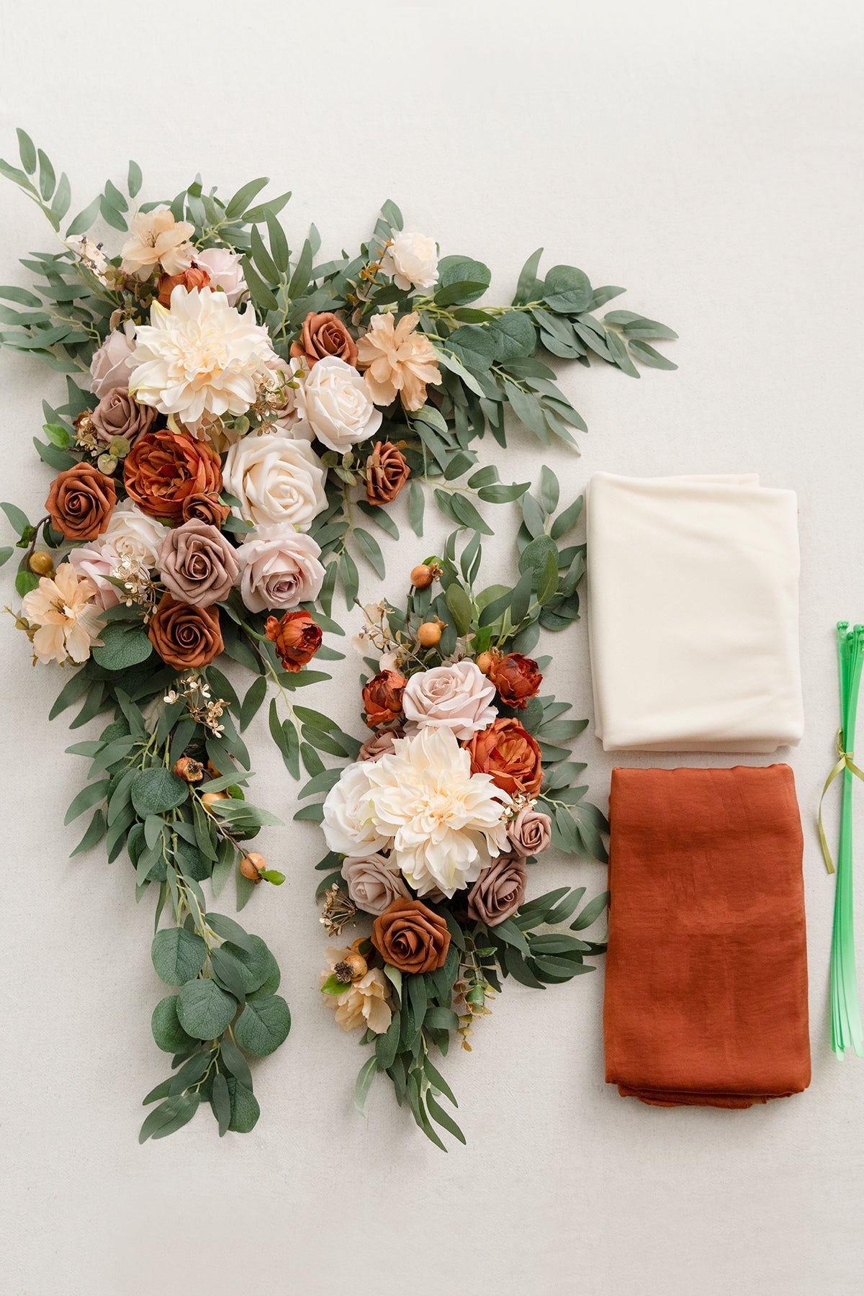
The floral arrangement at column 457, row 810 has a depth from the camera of 31.0 inches.
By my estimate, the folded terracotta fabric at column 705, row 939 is 33.9 inches from the camera.
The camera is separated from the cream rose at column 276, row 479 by 32.8 inches.
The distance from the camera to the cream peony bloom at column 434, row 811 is 30.9 inches.
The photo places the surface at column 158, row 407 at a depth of 31.8 inches.
